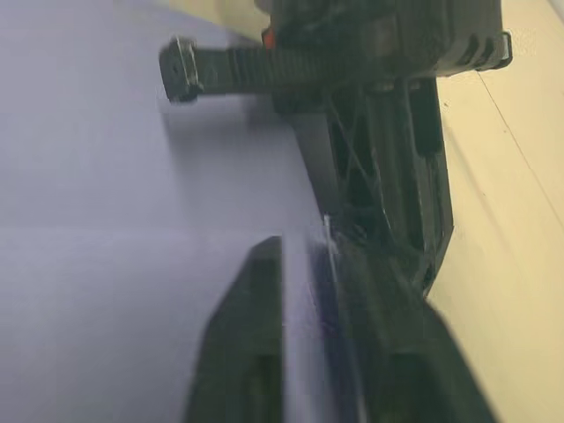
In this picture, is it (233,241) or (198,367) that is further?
(233,241)

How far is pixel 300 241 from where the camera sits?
0.358 feet

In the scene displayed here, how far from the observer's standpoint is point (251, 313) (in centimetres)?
6.7

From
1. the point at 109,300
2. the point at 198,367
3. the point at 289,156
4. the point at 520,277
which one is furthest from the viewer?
the point at 520,277

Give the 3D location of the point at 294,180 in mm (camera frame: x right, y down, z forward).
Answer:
(4, -10, 120)

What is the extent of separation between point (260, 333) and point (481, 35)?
98mm

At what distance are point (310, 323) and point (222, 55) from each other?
0.079 metres

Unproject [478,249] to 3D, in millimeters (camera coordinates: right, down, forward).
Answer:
(100, 21, 173)

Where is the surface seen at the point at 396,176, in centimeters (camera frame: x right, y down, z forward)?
(3.4, -1.0, 10.3)

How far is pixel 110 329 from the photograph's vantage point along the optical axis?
0.080 metres

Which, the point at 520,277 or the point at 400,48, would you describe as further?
the point at 520,277

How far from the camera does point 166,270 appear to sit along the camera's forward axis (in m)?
0.090

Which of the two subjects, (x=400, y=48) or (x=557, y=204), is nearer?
(x=400, y=48)

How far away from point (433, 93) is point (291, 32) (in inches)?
1.99

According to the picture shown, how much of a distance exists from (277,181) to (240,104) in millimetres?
30

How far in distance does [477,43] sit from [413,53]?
2.3 centimetres

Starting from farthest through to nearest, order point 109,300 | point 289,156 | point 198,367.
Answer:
point 289,156 > point 109,300 > point 198,367

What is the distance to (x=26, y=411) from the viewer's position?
6.9 cm

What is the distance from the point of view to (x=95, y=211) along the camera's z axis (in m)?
0.089

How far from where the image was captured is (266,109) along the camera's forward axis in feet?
0.417

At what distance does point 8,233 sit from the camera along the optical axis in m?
0.080

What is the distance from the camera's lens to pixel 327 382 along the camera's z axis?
0.298 feet

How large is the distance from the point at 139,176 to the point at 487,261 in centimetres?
16.8
